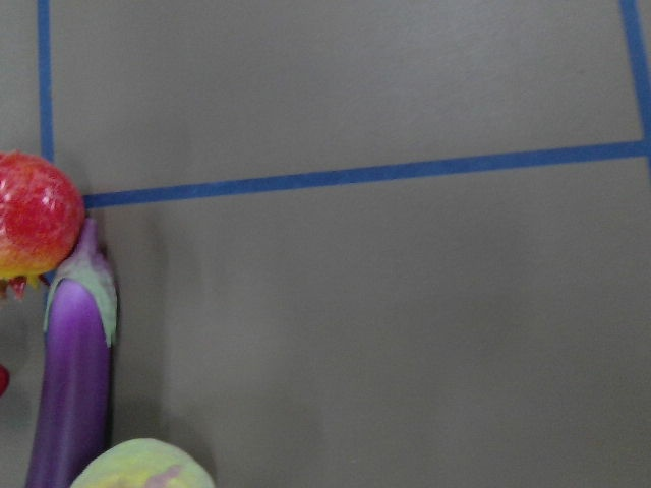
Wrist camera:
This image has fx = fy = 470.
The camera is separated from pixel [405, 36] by 32.0 cm.
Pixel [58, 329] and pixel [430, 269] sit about 25.4 cm from each other.
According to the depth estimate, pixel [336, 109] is 32.3 cm from the camera.
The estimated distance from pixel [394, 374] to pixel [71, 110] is 30.3 cm.
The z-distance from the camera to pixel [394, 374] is 31.0 cm.
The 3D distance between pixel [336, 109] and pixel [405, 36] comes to 6.8 cm.
